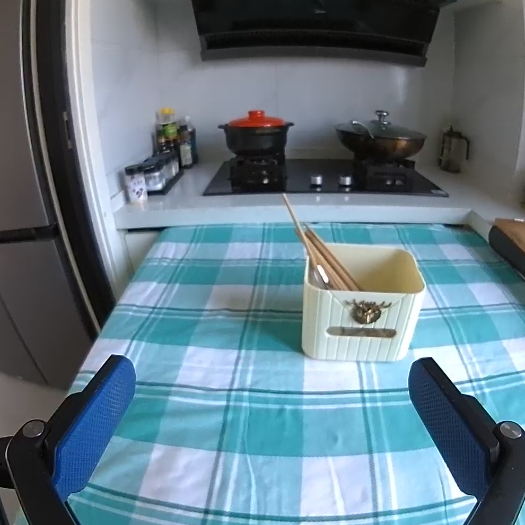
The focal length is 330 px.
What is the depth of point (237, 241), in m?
0.786
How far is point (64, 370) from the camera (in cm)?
111.4
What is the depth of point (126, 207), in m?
0.877
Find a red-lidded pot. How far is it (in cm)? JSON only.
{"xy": [256, 133], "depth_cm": 96.2}
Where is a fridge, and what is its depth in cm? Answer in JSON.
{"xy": [0, 186], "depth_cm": 73.1}
